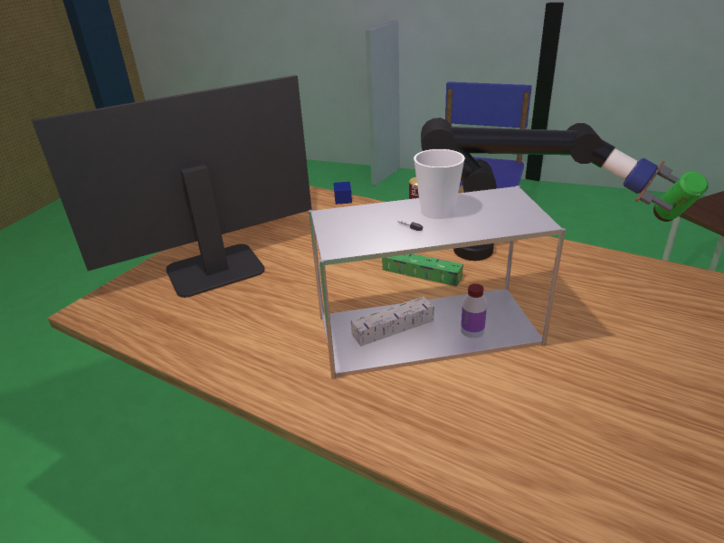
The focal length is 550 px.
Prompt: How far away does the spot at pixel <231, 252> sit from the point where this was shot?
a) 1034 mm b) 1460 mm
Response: b)

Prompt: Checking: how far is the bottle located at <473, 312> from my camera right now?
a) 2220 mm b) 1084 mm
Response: b)

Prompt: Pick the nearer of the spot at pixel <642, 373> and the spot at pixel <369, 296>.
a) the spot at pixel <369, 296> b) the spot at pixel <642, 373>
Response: b)

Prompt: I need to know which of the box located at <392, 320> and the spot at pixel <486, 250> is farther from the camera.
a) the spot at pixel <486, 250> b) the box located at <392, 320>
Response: a)

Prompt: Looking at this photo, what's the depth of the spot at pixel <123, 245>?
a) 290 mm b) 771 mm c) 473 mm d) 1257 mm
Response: d)

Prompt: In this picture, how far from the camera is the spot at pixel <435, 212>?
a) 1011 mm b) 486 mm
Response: a)

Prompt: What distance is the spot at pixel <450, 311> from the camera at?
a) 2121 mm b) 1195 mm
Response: b)

